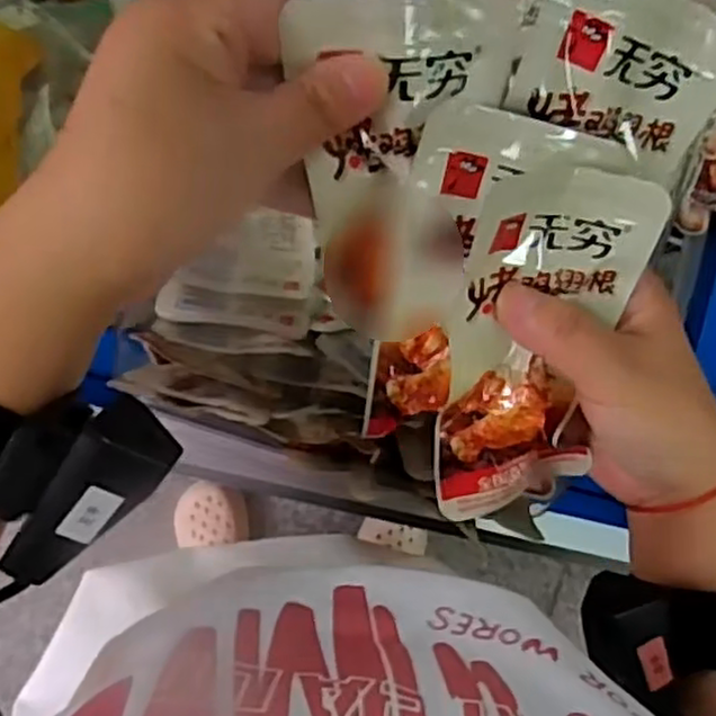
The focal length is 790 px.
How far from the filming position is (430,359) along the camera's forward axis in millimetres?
325

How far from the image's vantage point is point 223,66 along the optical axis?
10.17 inches

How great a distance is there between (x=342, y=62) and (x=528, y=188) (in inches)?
3.00

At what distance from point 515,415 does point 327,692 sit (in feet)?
0.494

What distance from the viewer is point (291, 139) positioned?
0.259 m

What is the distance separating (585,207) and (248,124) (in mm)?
127

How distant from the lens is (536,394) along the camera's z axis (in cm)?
32.2

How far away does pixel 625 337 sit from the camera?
1.029 feet

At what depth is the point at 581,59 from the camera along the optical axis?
285mm

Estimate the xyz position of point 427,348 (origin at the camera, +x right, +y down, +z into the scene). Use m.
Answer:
(0.029, -0.002, 0.323)

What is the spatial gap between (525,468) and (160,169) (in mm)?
194

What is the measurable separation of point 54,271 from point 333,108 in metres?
0.100

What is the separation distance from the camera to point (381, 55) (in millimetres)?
269

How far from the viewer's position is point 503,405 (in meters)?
0.324

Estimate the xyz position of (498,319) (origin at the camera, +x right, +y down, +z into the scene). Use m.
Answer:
(0.056, -0.014, 0.312)

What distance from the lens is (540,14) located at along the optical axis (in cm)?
28.0

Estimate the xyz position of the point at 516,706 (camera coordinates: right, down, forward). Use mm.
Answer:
(48, 105, 223)

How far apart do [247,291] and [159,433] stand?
168 millimetres
